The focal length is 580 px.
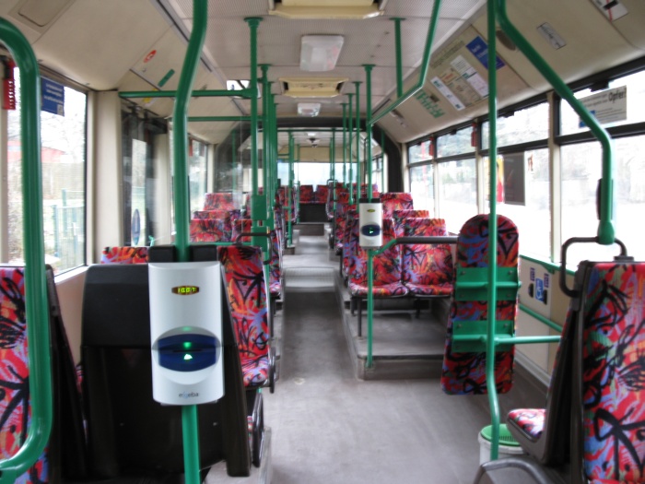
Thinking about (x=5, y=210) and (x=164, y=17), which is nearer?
(x=5, y=210)

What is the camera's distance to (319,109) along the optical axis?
8648 millimetres

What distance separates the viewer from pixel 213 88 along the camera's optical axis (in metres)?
6.17

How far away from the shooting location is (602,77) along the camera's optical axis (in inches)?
126

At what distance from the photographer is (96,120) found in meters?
4.08

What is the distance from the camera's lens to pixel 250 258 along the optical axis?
10.1ft

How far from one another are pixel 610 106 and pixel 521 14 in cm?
72

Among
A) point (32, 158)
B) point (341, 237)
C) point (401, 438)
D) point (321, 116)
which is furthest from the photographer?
point (321, 116)

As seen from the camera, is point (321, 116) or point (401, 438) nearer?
point (401, 438)

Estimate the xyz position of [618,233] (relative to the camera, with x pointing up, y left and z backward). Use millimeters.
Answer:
(47, -1685, -3277)

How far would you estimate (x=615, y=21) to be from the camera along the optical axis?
2662 mm

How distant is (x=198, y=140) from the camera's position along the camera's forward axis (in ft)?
22.9

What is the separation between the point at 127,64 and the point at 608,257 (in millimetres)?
3294

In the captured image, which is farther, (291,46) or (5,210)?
(291,46)

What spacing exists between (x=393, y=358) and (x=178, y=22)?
2.88m

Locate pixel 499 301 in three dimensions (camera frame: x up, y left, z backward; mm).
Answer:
(-287, -863, -2803)

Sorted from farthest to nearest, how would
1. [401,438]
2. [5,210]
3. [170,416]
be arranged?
1. [401,438]
2. [5,210]
3. [170,416]

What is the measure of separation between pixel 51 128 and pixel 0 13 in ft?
4.25

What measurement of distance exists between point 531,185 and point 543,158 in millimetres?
285

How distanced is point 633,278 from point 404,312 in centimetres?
435

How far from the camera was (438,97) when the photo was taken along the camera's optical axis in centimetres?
573

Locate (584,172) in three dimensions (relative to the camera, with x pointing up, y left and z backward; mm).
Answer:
(429, -1626, -3574)

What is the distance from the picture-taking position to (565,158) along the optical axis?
379 cm
